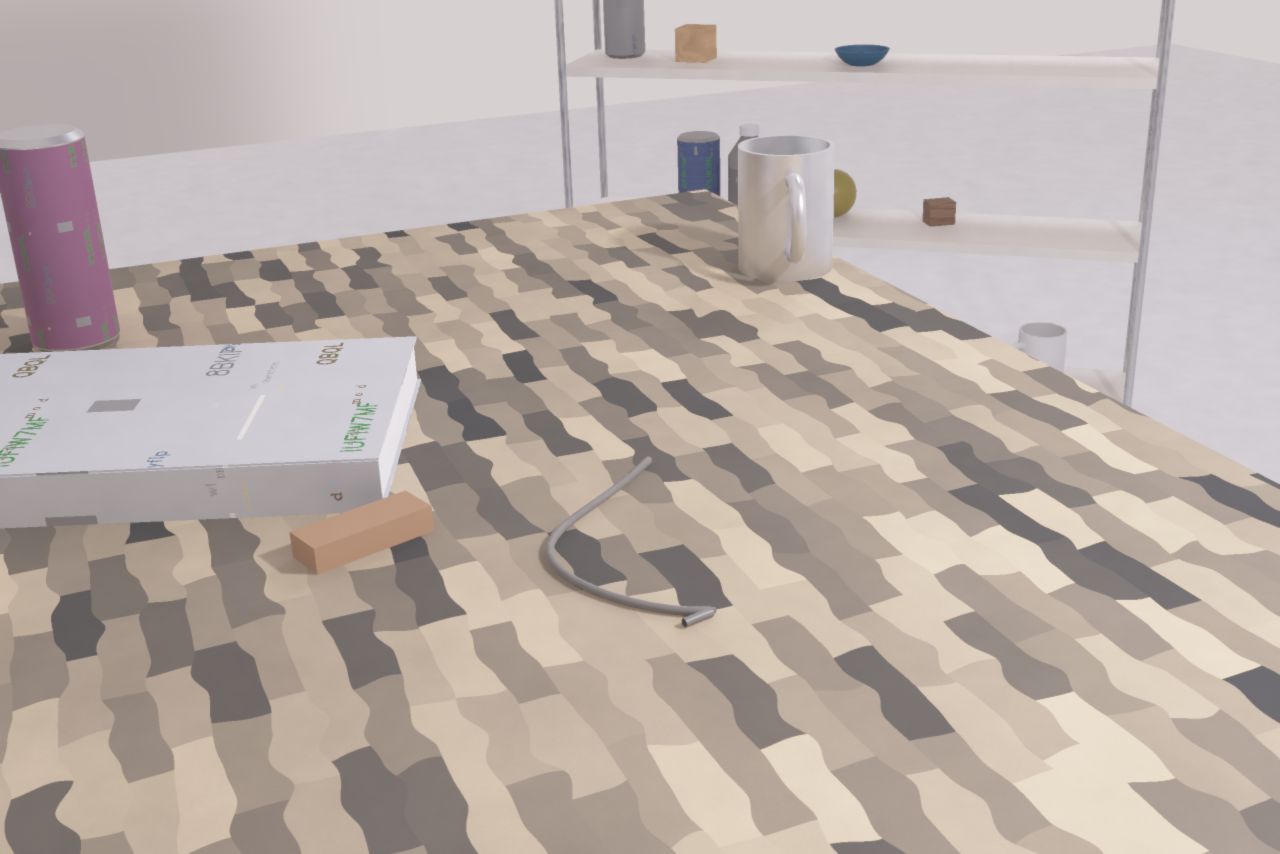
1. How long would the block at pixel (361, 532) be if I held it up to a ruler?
6.5 centimeters
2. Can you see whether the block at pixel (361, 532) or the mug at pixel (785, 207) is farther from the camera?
The mug
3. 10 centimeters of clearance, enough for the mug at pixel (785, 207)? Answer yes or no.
Yes
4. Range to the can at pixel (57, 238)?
87.2 centimeters
